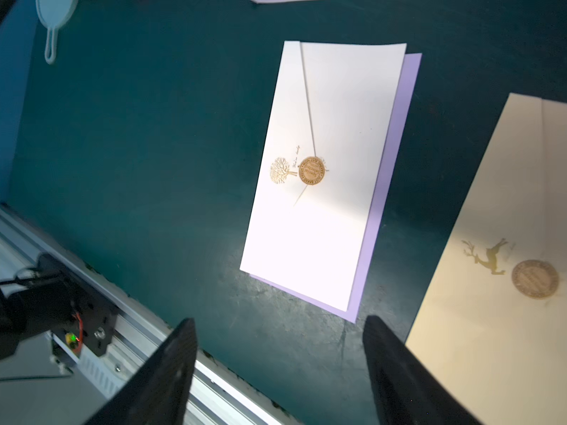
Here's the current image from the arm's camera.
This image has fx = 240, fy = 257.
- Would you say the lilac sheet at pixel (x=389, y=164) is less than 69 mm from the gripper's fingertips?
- nope
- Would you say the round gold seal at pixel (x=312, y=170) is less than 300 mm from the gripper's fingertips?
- yep
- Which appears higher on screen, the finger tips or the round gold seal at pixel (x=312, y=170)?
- the round gold seal at pixel (x=312, y=170)
